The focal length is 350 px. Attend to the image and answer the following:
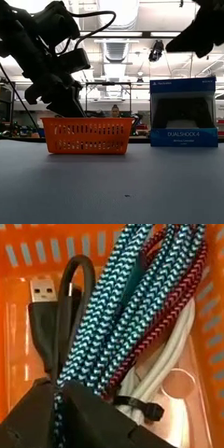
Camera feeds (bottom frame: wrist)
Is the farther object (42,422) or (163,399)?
(163,399)

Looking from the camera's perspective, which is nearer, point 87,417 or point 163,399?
point 87,417

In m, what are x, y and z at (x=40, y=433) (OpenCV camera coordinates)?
(-0.014, 0.020, 0.069)

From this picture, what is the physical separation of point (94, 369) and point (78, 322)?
25mm

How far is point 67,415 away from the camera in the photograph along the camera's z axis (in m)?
0.091

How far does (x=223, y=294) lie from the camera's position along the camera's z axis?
154mm

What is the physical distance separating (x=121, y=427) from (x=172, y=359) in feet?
0.292

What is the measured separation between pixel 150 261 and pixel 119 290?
0.022 m

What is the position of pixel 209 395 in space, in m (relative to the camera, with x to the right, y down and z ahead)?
(0.042, 0.027, 0.172)

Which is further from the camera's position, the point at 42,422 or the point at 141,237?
the point at 141,237

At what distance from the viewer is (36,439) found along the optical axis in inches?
2.59

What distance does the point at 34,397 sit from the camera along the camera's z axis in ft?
0.290

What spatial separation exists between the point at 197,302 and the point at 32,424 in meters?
0.124

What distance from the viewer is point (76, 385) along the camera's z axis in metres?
0.103

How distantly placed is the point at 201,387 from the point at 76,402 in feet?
0.330

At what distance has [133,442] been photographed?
70mm

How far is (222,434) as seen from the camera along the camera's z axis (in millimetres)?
162

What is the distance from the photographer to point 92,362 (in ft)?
0.433

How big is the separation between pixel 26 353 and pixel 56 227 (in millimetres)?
62

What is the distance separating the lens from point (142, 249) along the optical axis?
0.481 ft

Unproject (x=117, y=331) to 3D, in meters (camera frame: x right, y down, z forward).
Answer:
(0.002, -0.002, 0.138)
